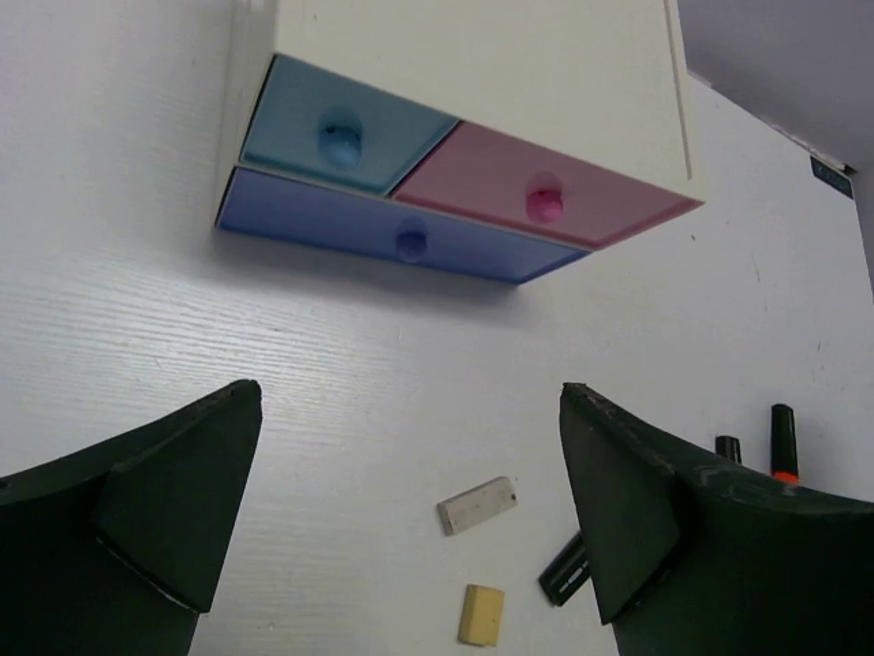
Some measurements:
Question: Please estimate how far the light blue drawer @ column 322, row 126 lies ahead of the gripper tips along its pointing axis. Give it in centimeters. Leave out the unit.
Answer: 12.5

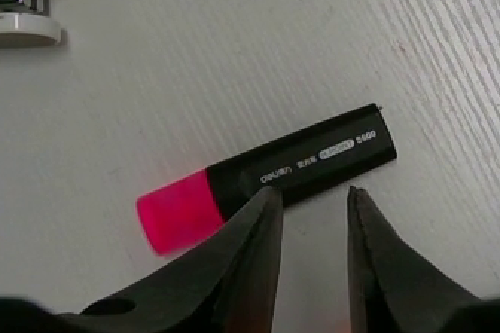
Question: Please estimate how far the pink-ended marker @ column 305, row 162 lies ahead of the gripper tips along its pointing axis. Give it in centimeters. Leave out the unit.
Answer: 5.4

